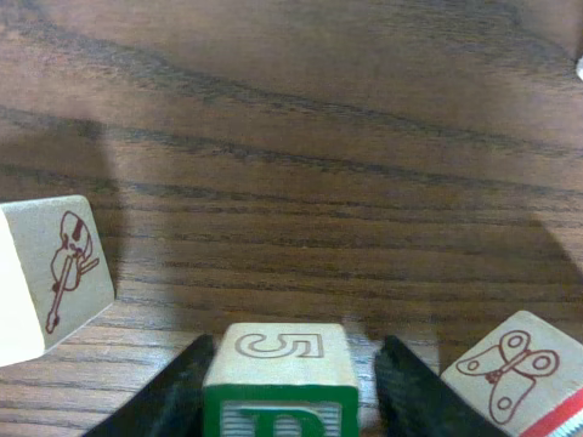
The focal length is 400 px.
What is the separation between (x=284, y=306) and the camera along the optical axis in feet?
0.34

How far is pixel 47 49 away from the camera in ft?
0.32

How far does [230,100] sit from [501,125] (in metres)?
0.07

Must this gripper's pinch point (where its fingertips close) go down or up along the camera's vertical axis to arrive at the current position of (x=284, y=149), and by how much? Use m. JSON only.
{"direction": "up", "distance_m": 0.051}

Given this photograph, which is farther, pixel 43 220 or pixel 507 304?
pixel 507 304

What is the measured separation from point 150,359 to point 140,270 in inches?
0.97

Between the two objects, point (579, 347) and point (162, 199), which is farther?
point (162, 199)

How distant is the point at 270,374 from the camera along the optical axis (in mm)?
77

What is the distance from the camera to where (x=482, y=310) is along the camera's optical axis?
0.335 ft

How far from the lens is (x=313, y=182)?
0.10 metres

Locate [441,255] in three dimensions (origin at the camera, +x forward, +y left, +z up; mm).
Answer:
(101, -38, -9)

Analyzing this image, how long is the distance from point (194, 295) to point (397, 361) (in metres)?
0.05

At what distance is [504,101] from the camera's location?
0.10m

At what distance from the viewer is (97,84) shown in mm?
97

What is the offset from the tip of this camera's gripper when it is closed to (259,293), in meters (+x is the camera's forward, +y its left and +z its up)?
(0.008, 0.008, 0.014)

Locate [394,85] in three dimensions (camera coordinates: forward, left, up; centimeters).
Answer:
(9.6, -2.5, 3.2)

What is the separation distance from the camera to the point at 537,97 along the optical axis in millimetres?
96

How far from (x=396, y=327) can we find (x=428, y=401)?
0.04 metres

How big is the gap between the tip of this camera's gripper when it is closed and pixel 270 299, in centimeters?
1.6

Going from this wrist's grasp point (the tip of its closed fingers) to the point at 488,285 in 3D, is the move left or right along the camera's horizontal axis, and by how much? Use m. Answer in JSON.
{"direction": "right", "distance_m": 0.052}

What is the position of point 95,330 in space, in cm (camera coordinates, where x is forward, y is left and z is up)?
(10.5, 5.2, -3.0)

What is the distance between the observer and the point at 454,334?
103mm

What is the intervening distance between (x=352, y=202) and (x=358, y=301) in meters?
0.03

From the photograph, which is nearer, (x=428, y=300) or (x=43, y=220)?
(x=43, y=220)

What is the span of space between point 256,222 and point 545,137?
0.07 m
